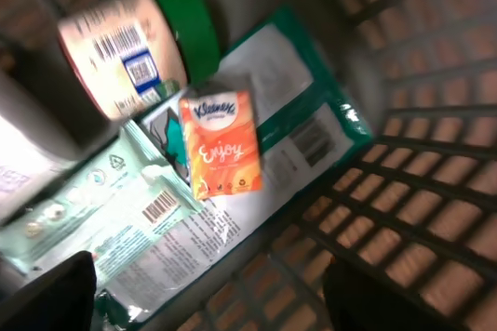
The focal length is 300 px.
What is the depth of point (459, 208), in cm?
17.3
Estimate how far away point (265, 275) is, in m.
0.234
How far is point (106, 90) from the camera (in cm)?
17.7
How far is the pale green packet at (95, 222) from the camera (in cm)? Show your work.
Physical size ≈ 12.5 cm
Endpoints: (30, 277), (167, 163)
Size in the image = √((167 - 30)² + (277 - 163)²) = 178 px
Distance from the camera = focal length · physical size / size in the image = 300 · 12.5 / 178 = 21.1 cm
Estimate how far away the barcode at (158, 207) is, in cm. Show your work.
Physical size ≈ 2.4 cm
Endpoints: (148, 217), (172, 195)
Size in the image = √((172 - 148)² + (217 - 195)²) = 33 px
Distance from the camera = focal length · physical size / size in the image = 300 · 2.4 / 33 = 21.8 cm
